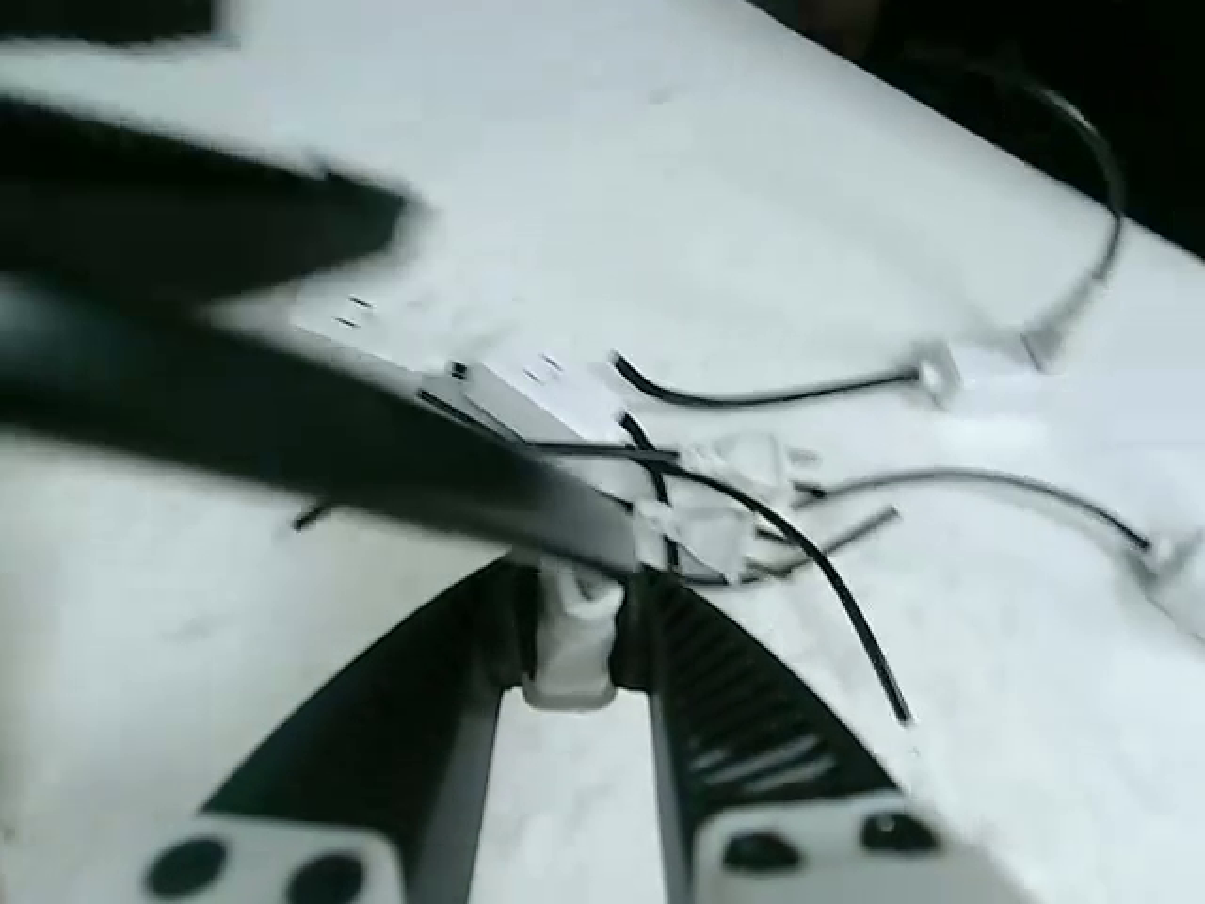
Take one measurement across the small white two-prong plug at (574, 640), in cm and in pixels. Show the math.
True span ≈ 1.1 cm
Endpoints: (537, 634), (613, 647)
Span in pixels = √((613 - 537)² + (647 - 634)²) = 77 px
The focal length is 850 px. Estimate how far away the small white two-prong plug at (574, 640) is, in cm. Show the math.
Depth = focal length · true span / span in pixels = 850 · 1.1 / 77 = 12.1 cm
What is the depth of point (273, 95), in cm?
42.1
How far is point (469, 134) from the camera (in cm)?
41.5
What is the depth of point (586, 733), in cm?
24.6
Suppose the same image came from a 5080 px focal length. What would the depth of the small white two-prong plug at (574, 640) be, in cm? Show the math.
Depth = focal length · true span / span in pixels = 5080 · 1.1 / 77 = 72.6 cm
